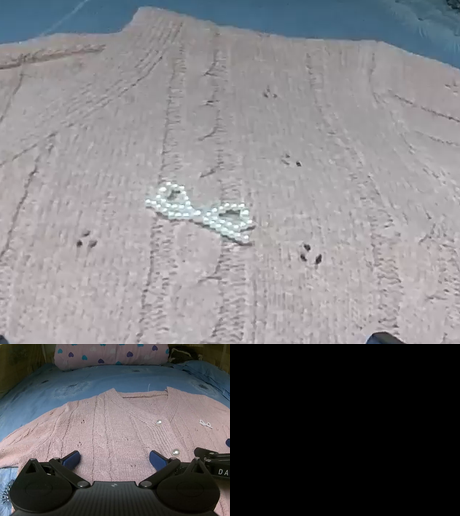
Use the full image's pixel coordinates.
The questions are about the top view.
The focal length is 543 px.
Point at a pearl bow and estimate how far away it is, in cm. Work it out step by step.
Position in the image: (207, 217)
Edges: (155, 193), (253, 229)
Size in pixels = √((253 - 155)² + (229 - 193)²) = 104 px
Physical size ≈ 3.8 cm
Distance from the camera = focal length · physical size / size in pixels = 543 · 3.8 / 104 = 19.8 cm
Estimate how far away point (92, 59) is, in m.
0.281
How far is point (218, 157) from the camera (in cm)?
21.1
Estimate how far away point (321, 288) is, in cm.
16.1
